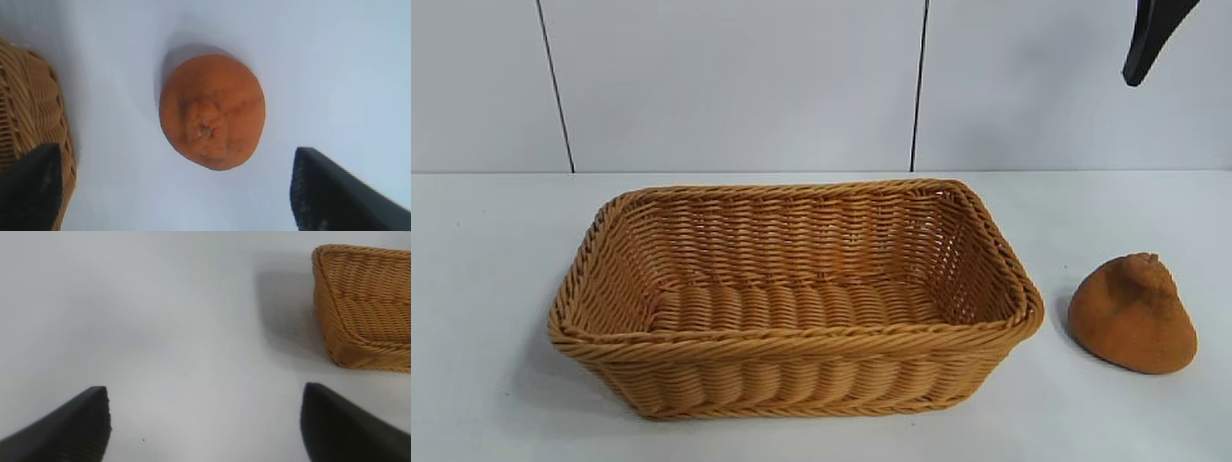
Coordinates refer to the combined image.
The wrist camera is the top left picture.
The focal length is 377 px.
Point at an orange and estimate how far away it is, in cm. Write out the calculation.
Location: (212, 110)
Edges: (212, 54), (212, 169)
Size in the image = 169 - 54 = 115 px
Real size ≈ 8.4 cm
Distance from the camera = focal length · real size / size in the image = 377 · 8.4 / 115 = 27.5 cm
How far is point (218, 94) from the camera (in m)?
0.259
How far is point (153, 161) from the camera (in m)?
0.317
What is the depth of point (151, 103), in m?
0.310
